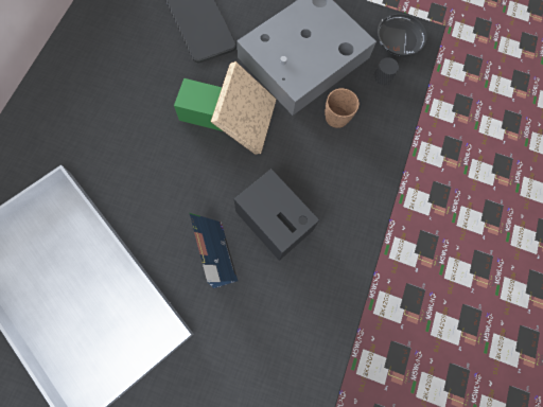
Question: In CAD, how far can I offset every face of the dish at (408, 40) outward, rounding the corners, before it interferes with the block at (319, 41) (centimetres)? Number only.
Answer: 2.4

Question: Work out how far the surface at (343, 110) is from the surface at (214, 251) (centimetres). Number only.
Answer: 30.6

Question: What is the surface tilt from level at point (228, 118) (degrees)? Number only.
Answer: 49

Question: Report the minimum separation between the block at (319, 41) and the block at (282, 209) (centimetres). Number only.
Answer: 12.1

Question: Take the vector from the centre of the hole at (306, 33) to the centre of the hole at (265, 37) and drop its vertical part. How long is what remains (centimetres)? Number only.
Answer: 6.5

